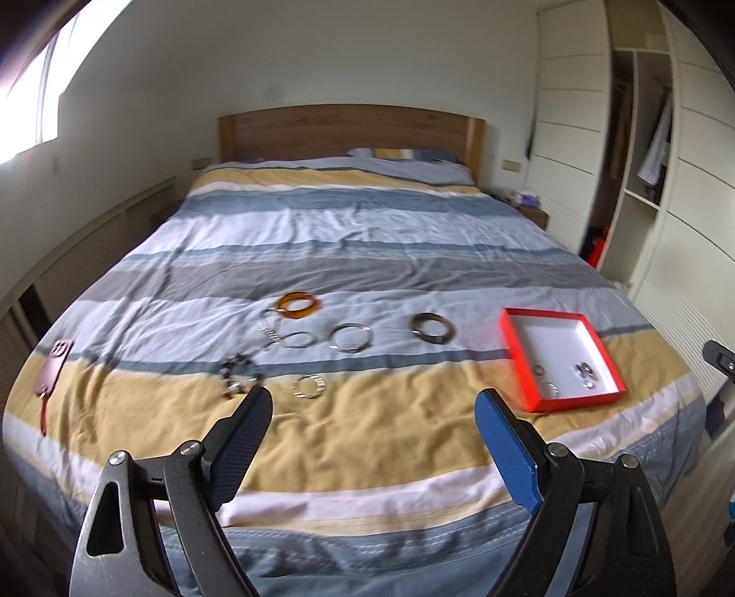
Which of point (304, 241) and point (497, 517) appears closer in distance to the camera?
point (497, 517)

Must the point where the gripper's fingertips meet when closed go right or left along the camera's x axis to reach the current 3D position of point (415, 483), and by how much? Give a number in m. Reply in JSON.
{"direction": "right", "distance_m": 0.047}

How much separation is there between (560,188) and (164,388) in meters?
2.254

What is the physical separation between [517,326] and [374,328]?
0.278 meters

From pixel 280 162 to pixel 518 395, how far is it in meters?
1.635

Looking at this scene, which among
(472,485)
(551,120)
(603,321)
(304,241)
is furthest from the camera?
(551,120)

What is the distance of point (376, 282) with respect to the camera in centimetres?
59.9

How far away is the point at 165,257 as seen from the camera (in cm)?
64.9

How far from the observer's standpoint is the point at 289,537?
0.194 meters

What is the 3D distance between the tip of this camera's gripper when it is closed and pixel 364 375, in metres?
0.269

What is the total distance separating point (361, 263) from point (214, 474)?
62.5cm

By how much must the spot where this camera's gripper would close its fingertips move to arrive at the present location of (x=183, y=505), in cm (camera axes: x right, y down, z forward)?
(-4.6, 1.2, -8.5)

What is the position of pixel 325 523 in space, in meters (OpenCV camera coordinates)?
(-0.047, 0.208, 0.220)

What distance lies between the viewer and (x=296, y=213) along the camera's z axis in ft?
3.151

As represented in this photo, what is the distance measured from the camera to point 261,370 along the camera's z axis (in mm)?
388

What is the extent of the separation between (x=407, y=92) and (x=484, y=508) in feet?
6.970

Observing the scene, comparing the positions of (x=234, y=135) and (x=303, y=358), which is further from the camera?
(x=234, y=135)

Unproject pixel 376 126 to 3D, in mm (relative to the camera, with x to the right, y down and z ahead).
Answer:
(20, -1238, 1585)

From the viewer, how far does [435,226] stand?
91.8 cm

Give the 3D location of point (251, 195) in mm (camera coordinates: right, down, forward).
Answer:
(-567, -546, 1158)

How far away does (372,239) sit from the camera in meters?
0.794

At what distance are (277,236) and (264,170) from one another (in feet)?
2.877

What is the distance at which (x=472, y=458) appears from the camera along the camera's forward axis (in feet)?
0.961

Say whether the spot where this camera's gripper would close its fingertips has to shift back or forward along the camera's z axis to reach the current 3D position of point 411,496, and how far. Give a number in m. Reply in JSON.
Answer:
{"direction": "forward", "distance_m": 0.118}

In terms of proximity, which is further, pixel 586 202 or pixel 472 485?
pixel 586 202

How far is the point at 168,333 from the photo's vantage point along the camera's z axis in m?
0.418

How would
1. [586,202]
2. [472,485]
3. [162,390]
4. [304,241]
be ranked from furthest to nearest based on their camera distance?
[586,202]
[304,241]
[162,390]
[472,485]
